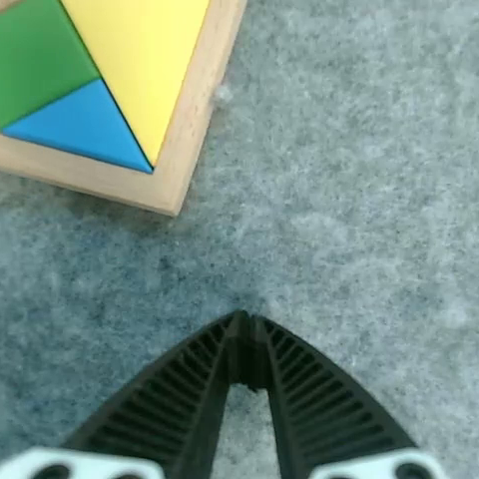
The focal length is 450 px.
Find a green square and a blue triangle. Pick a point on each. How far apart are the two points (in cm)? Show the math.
Green square: at (25, 57), depth ≈ 13.4 cm
Blue triangle: at (83, 124), depth ≈ 13.1 cm
Offset across the image ≈ 2.8 cm
Depth offset = 13.4 - 13.1 = 0.3 cm
Distance = sqrt(offset across the image^2 + depth offset^2) = sqrt(2.8^2 + 0.3^2) = 2.8 cm
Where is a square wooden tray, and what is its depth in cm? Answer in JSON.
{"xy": [159, 192], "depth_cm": 12.9}
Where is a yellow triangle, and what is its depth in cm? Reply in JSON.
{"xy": [141, 42], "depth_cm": 13.6}
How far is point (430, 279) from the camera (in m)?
0.135
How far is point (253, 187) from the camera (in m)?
0.139
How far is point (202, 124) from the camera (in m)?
0.135
